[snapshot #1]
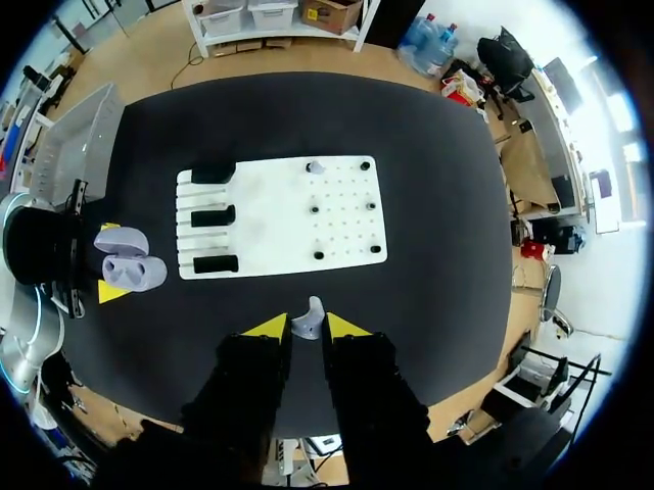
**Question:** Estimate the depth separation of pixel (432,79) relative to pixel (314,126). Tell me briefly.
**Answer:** Measured from the camera, pixel (432,79) sits behind pixel (314,126) by 35.5 inches.

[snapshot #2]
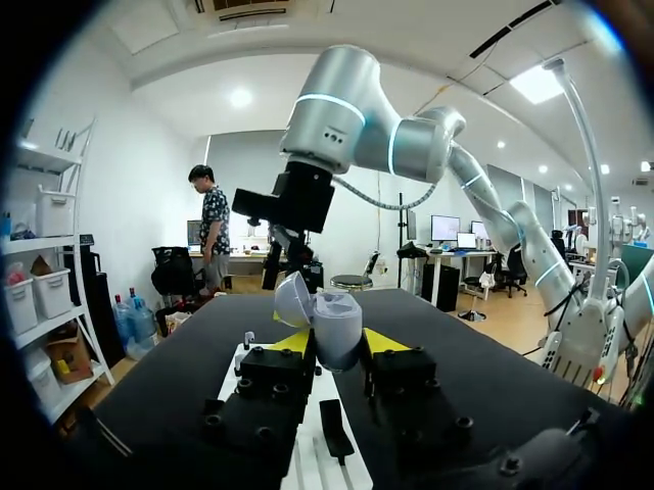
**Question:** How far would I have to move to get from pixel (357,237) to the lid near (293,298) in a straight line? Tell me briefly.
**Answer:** Between pixel (357,237) and the lid near (293,298), the distance is 113.1 inches.

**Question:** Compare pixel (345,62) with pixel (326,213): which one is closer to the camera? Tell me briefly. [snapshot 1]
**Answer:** Weighing pixel (345,62) against pixel (326,213) for camera distance, the nearer is pixel (326,213).

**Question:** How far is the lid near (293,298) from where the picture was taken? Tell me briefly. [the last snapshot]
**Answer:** The lid near (293,298) sits 4.5 inches from the camera.

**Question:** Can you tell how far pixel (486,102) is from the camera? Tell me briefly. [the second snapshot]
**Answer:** From the lens, pixel (486,102) is about 58.6 inches away.

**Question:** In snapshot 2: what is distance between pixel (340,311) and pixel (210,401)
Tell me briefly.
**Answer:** The straight-line distance between pixel (340,311) and pixel (210,401) is 7.3 inches.

